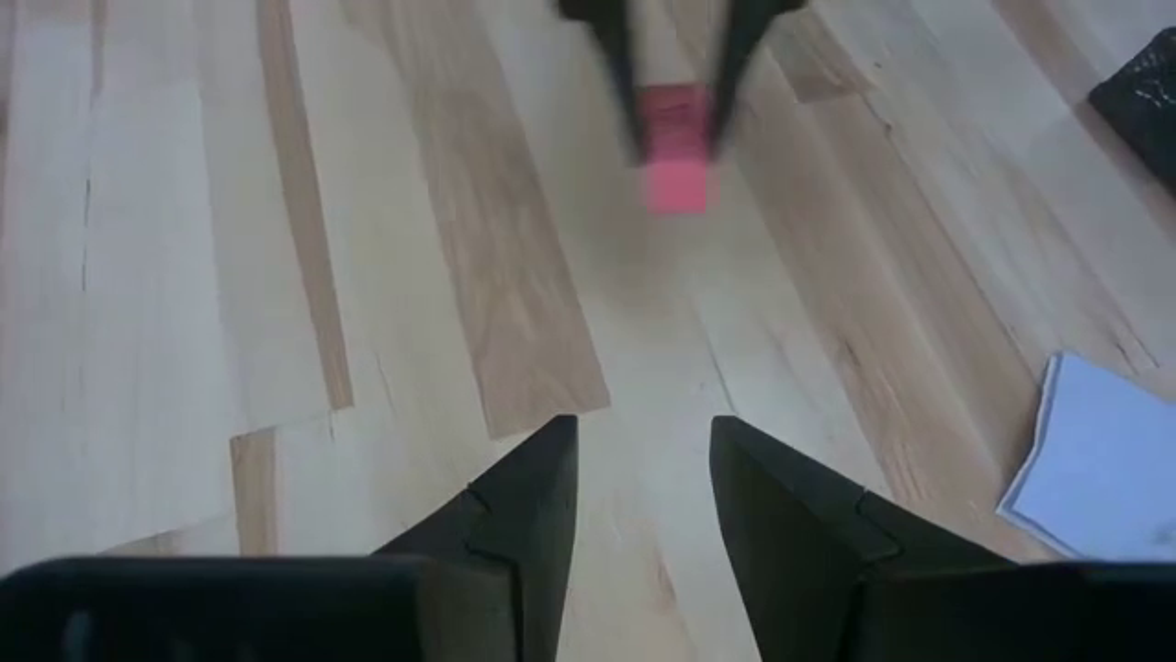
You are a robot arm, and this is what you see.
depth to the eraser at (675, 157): 18cm
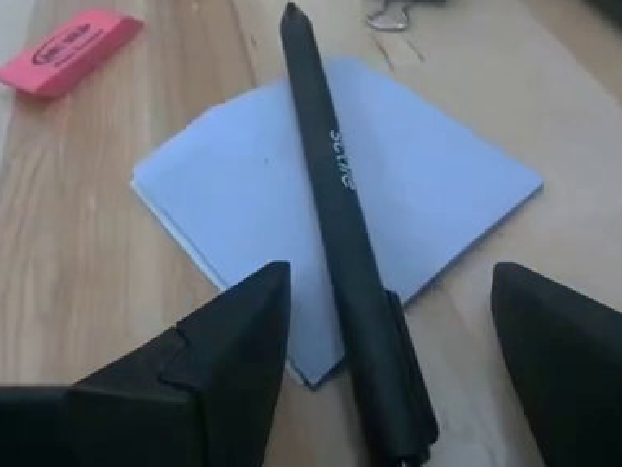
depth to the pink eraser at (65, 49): 18cm
